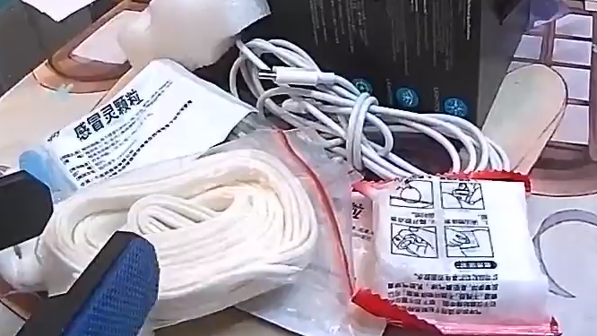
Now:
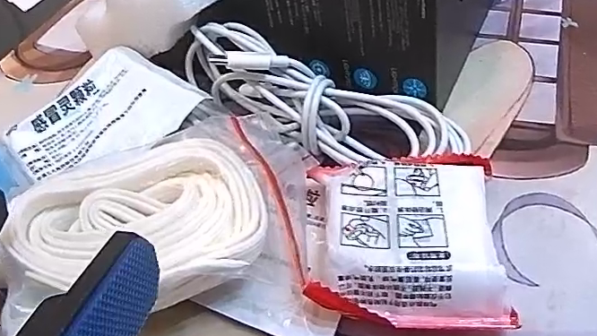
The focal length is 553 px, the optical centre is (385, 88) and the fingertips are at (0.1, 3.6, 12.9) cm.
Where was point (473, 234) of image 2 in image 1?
[517, 246]
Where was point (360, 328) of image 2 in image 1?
[406, 335]
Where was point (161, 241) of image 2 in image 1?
[210, 248]
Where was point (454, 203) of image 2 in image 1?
[497, 217]
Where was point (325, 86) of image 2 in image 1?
[370, 103]
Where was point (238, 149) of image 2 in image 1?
[286, 161]
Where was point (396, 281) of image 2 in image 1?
[444, 289]
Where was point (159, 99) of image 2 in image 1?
[204, 110]
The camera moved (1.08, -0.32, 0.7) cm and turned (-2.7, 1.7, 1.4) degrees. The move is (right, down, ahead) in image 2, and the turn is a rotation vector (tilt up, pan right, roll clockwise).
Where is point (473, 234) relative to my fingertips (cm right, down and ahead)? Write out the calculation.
Match in image 1: (517, 246)
Lens distortion: too large to triangulate
Depth: about 15.6 cm
Right of the camera: about 2.6 cm
Down from the camera: about 4.3 cm
From the fingertips = (right, down, depth) - fingertips = (2.6, 4.3, 15.6) - (0.1, 3.6, 12.9) = (2.5, 0.7, 2.7) cm
Is that point where the fingertips would close? no
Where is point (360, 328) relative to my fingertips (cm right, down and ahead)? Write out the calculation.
Match in image 1: (406, 335)
Lens distortion: too large to triangulate
Depth: about 15.9 cm
Right of the camera: about -0.8 cm
Down from the camera: about 7.4 cm
From the fingertips = (right, down, depth) - fingertips = (-0.8, 7.4, 15.9) - (0.1, 3.6, 12.9) = (-0.9, 3.8, 3.0) cm
Is that point where the fingertips would close? no
